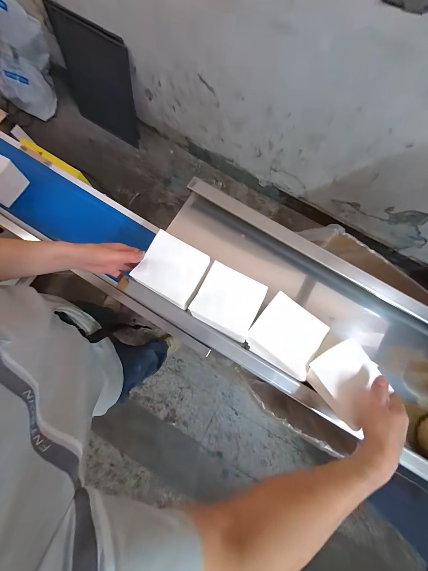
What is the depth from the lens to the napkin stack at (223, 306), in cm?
44.8
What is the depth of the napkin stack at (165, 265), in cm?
46.5
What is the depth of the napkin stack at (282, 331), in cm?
43.4
